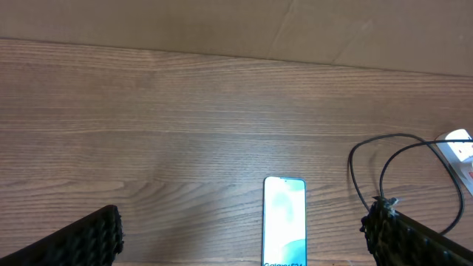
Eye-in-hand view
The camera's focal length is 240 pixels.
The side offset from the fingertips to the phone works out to 8 centimetres to the right.
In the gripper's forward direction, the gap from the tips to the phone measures 22 centimetres.
